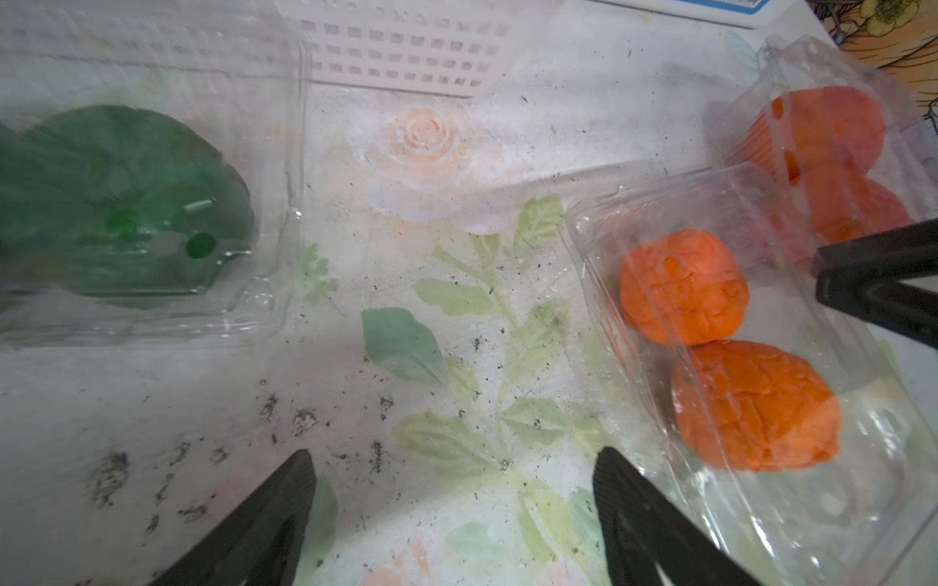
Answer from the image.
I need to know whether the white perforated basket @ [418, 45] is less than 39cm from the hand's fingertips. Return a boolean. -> true
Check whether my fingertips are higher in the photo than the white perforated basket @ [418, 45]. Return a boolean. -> false
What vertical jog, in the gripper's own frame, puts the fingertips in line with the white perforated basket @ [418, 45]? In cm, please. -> 11.4cm up
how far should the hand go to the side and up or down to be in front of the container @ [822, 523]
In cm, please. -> 21.7cm to the right / 12.0cm down
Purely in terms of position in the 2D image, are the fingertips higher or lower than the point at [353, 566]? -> higher
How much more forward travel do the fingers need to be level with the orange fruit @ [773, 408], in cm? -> about 4.6cm
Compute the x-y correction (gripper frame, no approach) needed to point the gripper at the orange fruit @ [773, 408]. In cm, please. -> 14.2cm to the right / 2.6cm down
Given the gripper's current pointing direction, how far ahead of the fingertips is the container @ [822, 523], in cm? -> about 5.2cm
